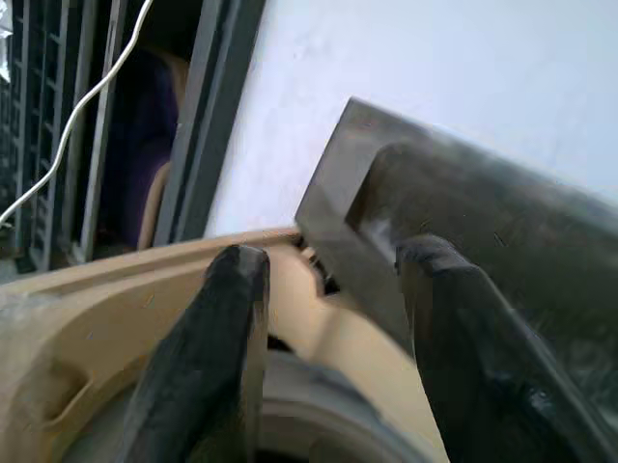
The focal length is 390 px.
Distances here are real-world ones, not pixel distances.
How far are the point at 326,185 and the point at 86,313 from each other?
21.6 centimetres

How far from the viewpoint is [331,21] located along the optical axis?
56.6cm

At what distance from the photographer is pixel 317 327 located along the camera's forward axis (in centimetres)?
36.8

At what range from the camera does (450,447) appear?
2.88 inches

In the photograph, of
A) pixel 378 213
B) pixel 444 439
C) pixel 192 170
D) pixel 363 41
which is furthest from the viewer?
pixel 192 170

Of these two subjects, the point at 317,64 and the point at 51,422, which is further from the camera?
the point at 317,64

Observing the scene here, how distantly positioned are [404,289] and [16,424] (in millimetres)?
228

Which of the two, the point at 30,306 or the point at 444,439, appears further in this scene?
the point at 30,306

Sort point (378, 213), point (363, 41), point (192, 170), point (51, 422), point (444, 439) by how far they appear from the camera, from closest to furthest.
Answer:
point (444, 439) < point (51, 422) < point (378, 213) < point (363, 41) < point (192, 170)

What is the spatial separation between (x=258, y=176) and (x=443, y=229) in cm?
45.2

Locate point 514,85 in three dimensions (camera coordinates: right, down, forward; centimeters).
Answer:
(21.0, -14.3, 40.2)

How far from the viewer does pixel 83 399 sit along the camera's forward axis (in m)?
0.261

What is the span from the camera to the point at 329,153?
1.193 ft

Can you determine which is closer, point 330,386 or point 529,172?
point 529,172

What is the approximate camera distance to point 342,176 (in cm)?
35.4

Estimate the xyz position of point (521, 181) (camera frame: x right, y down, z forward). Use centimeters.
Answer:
(14.1, -2.9, 26.1)

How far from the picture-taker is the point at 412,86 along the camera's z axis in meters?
0.484

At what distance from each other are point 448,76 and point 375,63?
11.0cm

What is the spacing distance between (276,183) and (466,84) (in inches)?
13.25

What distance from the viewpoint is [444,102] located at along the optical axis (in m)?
0.456

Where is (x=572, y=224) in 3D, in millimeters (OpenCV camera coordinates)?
(163, -1, 243)

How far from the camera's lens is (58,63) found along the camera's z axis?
121.9 centimetres
